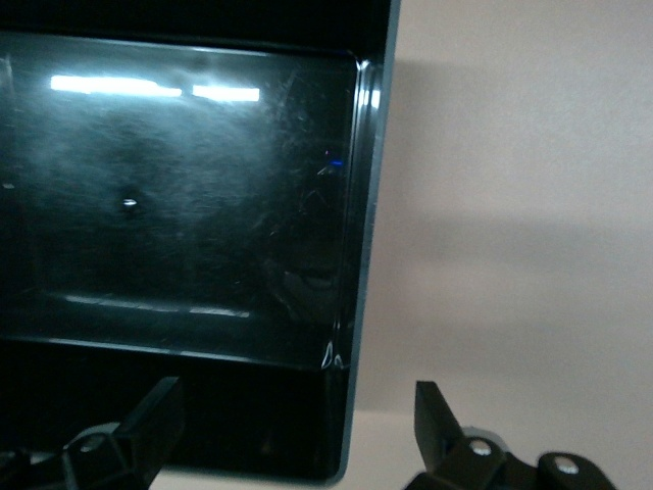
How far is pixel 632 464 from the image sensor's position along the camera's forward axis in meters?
0.31

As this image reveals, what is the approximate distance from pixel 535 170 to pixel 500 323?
11.0cm

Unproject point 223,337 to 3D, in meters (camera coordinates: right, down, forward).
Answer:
(-0.079, 0.068, 0.296)

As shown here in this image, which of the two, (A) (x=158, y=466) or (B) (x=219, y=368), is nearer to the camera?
(A) (x=158, y=466)

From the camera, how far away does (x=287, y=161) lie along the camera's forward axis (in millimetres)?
264

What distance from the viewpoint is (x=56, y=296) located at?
292mm

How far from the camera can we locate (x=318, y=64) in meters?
0.25

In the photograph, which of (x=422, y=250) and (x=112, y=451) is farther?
(x=422, y=250)

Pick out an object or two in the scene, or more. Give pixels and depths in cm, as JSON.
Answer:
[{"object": "box", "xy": [185, 204], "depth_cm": 27.3}]

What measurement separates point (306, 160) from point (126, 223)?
0.445 ft

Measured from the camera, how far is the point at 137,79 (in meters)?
0.25

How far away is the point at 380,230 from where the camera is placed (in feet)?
0.90

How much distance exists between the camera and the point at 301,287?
0.28 metres

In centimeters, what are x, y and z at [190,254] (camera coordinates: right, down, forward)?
(-9.9, 0.6, 28.2)

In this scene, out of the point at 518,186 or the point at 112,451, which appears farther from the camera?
the point at 518,186

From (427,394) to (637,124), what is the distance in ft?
0.80

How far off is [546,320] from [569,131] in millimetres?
133

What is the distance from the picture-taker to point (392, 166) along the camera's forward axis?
26.4 centimetres
